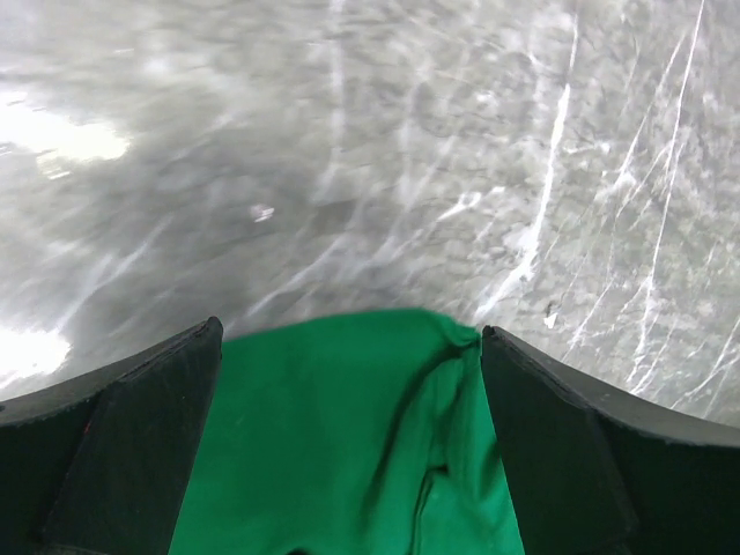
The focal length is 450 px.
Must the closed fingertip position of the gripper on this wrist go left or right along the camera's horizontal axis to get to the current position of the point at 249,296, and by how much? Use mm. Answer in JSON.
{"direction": "left", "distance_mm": 42}

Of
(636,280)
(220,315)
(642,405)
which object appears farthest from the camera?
(636,280)

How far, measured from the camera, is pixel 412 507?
0.231m

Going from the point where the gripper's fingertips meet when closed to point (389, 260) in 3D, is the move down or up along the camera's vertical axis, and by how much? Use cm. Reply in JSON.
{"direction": "up", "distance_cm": 2.7}

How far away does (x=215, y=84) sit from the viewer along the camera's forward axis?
0.534ft

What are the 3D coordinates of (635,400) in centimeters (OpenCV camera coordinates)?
(5.2, 2.3, 8.7)

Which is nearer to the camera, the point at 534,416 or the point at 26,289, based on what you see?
the point at 534,416

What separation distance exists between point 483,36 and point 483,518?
249 mm

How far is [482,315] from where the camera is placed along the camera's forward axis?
0.239 metres

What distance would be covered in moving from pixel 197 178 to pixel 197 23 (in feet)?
0.174

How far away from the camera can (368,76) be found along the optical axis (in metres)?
0.187

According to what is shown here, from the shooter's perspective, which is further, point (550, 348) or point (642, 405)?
point (550, 348)

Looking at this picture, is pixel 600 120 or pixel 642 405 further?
pixel 600 120

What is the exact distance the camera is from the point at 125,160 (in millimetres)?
155

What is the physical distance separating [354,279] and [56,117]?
0.122 m

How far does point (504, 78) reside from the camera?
0.709ft

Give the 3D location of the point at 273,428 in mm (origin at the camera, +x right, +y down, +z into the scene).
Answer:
(-40, 63, 193)

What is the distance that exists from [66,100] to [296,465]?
6.50 inches

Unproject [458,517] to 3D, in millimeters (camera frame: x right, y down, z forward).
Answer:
(49, 130, 246)

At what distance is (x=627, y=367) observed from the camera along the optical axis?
30.3 centimetres

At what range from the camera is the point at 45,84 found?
14.2cm

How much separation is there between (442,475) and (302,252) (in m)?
0.141

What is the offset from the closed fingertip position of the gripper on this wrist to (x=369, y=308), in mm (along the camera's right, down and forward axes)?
(6, -5, 59)

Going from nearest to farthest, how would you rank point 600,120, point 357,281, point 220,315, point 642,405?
point 642,405 → point 220,315 → point 357,281 → point 600,120

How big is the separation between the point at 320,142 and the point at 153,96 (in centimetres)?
6.2

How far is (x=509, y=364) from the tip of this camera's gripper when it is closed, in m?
0.053

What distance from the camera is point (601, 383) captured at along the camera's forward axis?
96 millimetres
